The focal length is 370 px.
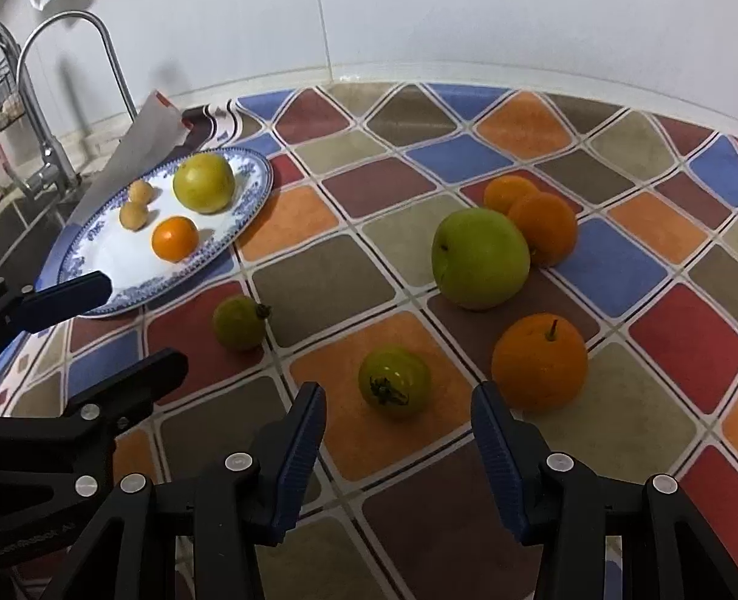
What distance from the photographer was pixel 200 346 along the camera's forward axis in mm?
196

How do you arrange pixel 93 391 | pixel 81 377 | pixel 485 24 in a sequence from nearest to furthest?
pixel 93 391 < pixel 81 377 < pixel 485 24

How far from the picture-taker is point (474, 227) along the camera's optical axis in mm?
162

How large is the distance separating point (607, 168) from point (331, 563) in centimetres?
34.0

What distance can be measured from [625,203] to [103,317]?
384 millimetres

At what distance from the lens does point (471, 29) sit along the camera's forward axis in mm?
276

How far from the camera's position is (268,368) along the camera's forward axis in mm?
180

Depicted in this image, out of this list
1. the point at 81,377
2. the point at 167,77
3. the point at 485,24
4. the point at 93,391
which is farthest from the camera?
the point at 167,77

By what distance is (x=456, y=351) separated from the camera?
172mm

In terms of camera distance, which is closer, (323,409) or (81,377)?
(323,409)

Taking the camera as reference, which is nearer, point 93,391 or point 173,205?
point 93,391

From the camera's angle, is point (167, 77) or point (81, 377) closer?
point (81, 377)

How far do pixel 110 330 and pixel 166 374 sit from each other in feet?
0.438

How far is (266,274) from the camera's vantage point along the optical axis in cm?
22.6

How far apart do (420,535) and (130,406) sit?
11.4cm

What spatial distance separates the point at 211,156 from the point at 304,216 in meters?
0.091

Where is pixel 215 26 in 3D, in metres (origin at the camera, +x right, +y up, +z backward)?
(-0.187, 0.315, -0.325)

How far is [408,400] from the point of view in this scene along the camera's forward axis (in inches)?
5.50

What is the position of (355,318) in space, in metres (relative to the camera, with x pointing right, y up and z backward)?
(-0.007, -0.009, -0.193)

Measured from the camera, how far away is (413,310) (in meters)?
0.192

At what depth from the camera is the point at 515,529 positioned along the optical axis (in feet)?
0.218

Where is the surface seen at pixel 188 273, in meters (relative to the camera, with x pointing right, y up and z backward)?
(-0.116, 0.016, -0.221)

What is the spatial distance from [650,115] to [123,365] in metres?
0.464
